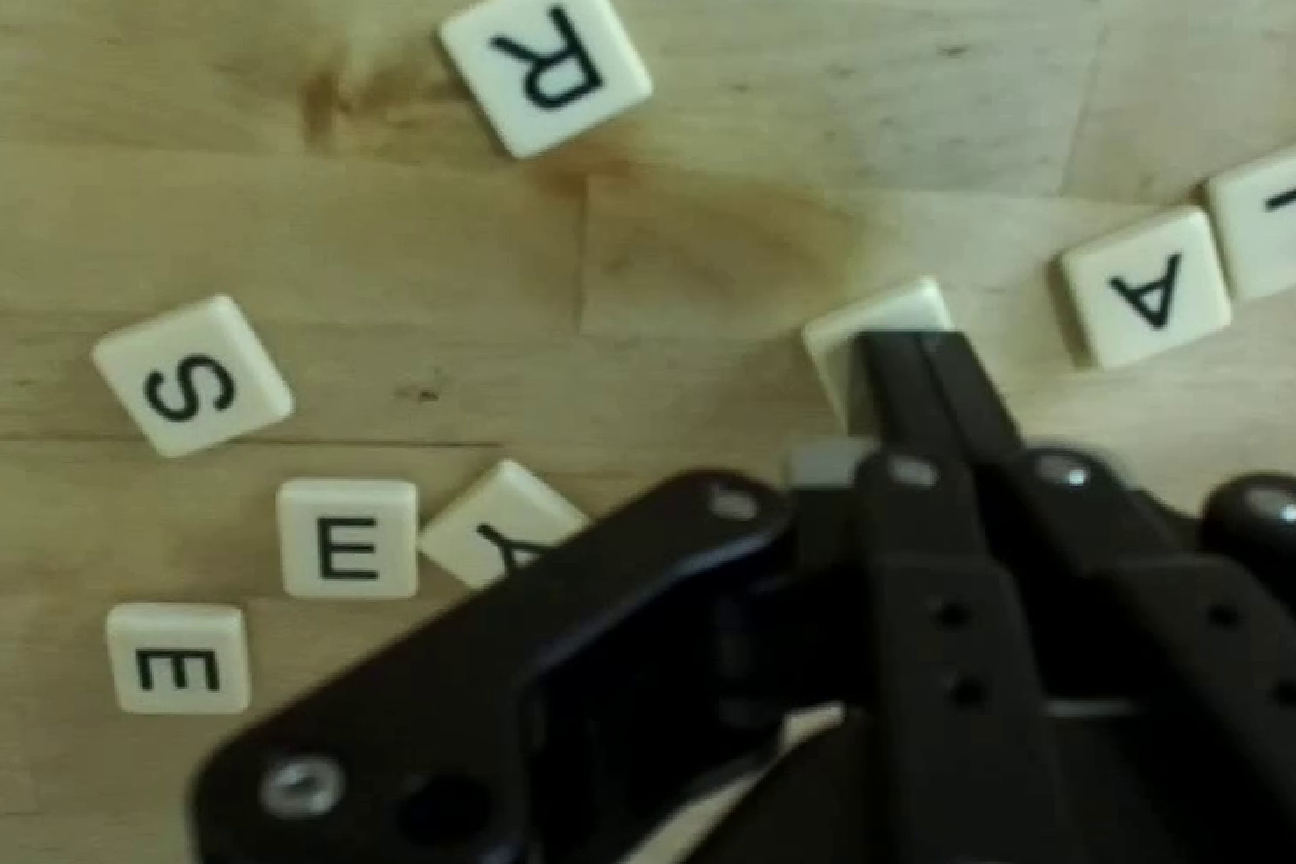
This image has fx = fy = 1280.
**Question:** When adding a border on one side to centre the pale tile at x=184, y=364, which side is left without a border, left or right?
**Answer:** right

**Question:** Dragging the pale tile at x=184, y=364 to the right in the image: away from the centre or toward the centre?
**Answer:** toward the centre

